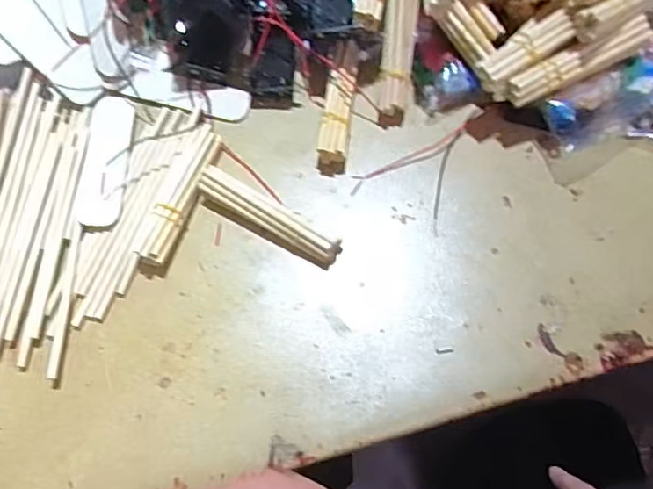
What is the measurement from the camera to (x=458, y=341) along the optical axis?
1.081ft

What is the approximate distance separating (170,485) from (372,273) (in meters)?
0.172

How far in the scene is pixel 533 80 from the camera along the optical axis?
1.174 ft

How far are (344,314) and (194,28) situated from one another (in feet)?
0.789

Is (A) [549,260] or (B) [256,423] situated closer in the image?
(B) [256,423]

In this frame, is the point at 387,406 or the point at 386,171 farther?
the point at 386,171

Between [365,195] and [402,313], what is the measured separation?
88mm

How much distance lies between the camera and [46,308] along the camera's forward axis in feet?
1.119

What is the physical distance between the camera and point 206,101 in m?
0.404

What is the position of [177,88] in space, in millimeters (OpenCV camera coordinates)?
(-112, -118, 413)

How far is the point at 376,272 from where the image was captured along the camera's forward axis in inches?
13.88

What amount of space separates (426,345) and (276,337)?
0.305 feet

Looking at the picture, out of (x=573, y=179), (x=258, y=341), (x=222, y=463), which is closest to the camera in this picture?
(x=222, y=463)

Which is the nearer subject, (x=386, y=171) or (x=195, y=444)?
(x=195, y=444)

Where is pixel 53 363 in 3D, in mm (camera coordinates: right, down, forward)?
(-163, 72, 324)

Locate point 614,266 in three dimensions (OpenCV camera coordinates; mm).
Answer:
(186, 14, 349)

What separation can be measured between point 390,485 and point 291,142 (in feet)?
2.409

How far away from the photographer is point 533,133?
1.290ft

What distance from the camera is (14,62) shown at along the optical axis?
1.268ft

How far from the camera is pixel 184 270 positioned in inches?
14.03

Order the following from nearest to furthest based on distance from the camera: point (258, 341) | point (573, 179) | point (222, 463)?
1. point (222, 463)
2. point (258, 341)
3. point (573, 179)

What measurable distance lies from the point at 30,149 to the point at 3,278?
0.093 m

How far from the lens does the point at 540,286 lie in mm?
345
